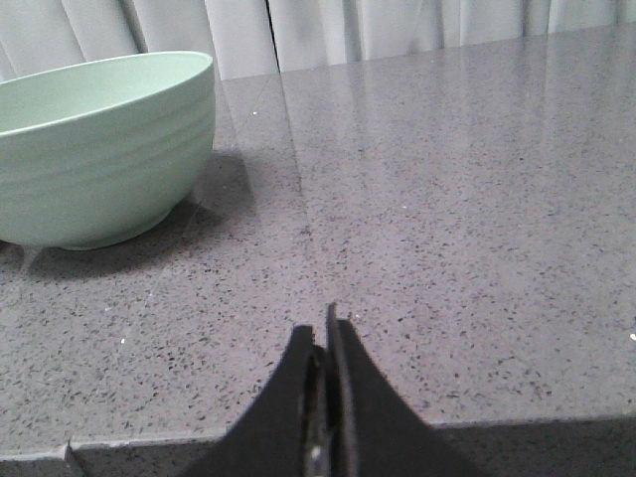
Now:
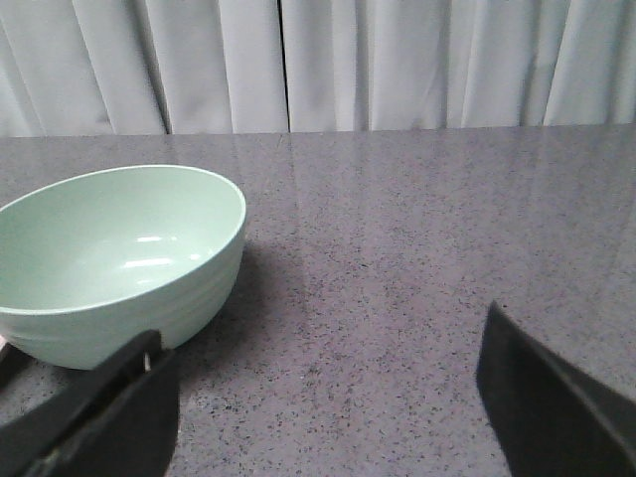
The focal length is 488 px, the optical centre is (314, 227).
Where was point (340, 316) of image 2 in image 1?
[334, 189]
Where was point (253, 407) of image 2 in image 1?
[236, 267]
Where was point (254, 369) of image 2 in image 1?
[238, 238]
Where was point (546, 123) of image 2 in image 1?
[551, 31]
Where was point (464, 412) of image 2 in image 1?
[481, 243]
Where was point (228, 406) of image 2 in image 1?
[207, 270]
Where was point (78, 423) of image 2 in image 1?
on the gripper
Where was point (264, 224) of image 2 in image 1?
[252, 135]
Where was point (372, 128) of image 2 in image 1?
[366, 58]
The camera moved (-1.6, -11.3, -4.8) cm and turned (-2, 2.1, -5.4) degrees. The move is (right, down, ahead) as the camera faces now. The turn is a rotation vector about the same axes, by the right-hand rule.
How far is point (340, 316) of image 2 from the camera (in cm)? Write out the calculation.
Match in image 1: (334, 189)
Lens distortion: small
Without the rotation = (334, 189) rotated by (2, -2.1, 5.4) degrees = (320, 173)
Disparity in y = 173 - 316 = -143 px
Pixels from centre = 173 - 227 = -54 px
Depth = (focal length · move down - pixels from centre · move ahead) / disparity = (488 · (-11.3) - (-54) · (-4.8)) / (-143) = (-5514.4 - 259.2) / (-143) = -5773.6 / (-143) = 40.4 cm
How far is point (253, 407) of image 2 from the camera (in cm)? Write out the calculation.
Match in image 1: (236, 267)
Lens distortion: small
Without the rotation = (236, 267) rotated by (2, -2.1, 5.4) degrees = (215, 242)
Disparity in y = 242 - 407 = -165 px
Pixels from centre = 242 - 227 = 15 px
Depth = (focal length · move down - pixels from centre · move ahead) / disparity = (488 · (-11.3) - 15 · (-4.8)) / (-165) = (-5514.4 - (-72)) / (-165) = -5442.4 / (-165) = 33.0 cm
